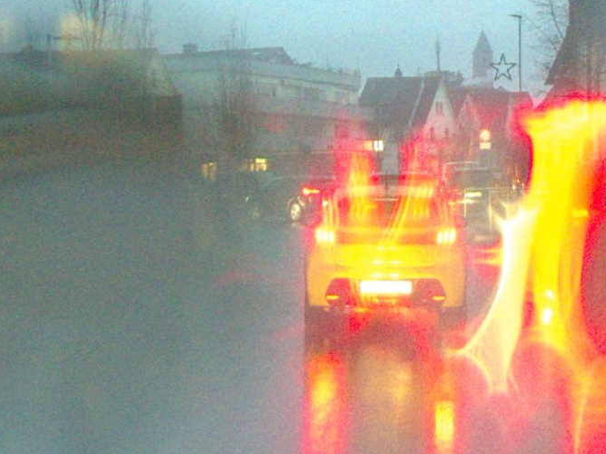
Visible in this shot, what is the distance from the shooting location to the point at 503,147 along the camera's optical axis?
7693 centimetres

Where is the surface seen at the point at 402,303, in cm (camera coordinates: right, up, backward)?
(100, -72, -1450)

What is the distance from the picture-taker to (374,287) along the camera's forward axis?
1450 centimetres

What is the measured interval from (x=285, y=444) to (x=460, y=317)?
628cm

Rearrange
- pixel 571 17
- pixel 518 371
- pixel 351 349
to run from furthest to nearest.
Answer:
pixel 571 17 → pixel 351 349 → pixel 518 371

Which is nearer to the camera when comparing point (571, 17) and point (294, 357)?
point (294, 357)

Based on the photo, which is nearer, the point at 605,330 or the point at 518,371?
the point at 518,371

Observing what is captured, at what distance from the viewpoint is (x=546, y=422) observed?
29.8 ft

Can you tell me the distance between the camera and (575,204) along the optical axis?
17.1 meters

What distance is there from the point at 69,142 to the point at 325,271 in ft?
147

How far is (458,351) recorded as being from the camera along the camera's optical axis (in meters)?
14.6

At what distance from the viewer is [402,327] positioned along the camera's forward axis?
47.6 ft

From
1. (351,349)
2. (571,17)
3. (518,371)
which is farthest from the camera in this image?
(571,17)

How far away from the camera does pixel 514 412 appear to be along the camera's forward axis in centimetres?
955

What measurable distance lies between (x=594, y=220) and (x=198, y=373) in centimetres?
706

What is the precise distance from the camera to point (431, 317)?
1451 cm

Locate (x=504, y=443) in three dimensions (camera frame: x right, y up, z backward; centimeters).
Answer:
(118, -120, -849)

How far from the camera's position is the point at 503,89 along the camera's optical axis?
7674 centimetres

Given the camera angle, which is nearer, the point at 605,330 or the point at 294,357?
the point at 294,357

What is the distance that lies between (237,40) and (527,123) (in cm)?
1980

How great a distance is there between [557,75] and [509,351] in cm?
1042

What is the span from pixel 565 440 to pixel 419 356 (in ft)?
20.2

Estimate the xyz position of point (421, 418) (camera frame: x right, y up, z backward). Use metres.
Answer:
(1.19, -1.82, -14.52)
